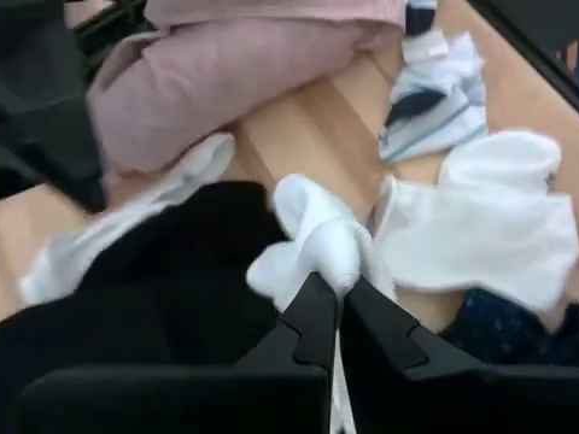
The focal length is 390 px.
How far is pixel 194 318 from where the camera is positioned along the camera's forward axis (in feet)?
0.804

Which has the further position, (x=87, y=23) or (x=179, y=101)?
(x=87, y=23)

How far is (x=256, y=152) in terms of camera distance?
34.2 centimetres

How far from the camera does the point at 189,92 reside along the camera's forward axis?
0.957 ft

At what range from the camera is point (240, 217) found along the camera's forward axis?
1.008 feet

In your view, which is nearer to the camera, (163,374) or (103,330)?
(163,374)

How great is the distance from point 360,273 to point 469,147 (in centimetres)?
23.4

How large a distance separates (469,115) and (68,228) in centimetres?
35.5

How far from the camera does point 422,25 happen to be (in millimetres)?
339

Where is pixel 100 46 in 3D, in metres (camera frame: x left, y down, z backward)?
(0.189, -0.171, -0.394)

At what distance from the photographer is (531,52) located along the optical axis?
0.319 m

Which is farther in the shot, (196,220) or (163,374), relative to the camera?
(196,220)

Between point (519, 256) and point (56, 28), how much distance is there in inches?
11.84

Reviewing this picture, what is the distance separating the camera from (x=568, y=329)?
23.4 cm

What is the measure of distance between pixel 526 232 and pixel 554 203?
1.04 inches

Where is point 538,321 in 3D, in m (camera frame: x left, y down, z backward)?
(-0.165, 0.069, -0.252)

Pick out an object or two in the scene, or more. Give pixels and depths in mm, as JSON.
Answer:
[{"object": "white sock", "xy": [314, 235], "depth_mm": 116}]

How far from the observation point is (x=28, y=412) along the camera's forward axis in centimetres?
3.6
